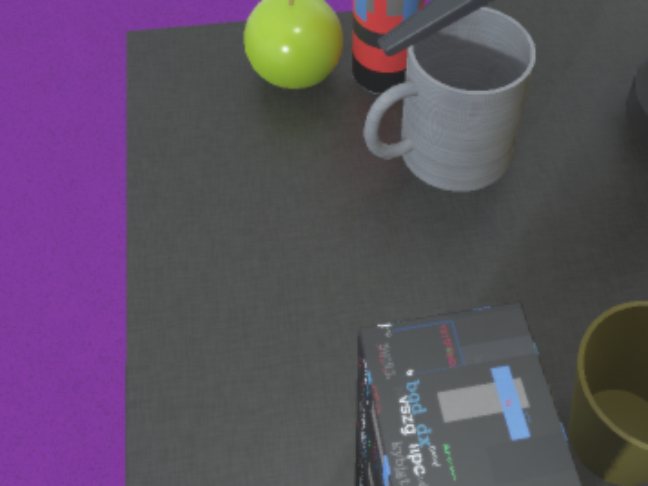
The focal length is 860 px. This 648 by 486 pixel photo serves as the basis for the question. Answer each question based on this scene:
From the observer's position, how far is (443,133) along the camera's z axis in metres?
0.577

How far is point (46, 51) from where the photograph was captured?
5.770ft

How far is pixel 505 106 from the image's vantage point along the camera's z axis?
1.822 feet

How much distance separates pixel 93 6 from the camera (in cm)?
183.2

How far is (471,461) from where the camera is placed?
12.01 inches

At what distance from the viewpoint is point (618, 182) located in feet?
2.056

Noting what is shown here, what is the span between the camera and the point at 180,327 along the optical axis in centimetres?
57.0
